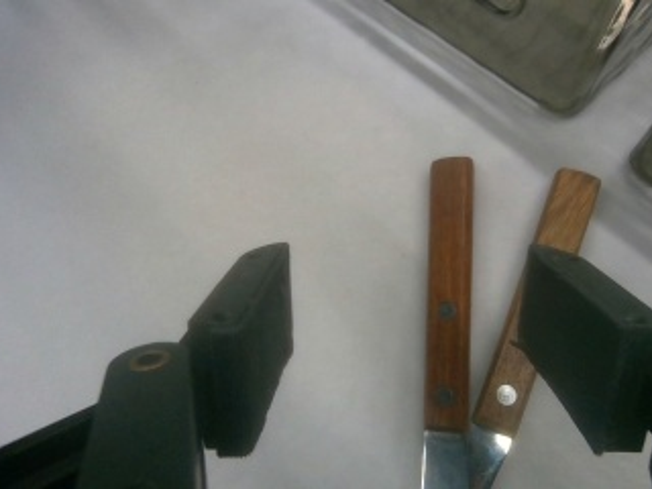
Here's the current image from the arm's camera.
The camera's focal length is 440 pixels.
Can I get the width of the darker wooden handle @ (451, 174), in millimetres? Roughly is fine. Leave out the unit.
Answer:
13
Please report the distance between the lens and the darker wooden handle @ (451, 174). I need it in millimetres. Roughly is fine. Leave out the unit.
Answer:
166
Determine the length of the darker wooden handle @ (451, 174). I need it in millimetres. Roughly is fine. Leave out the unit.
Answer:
96
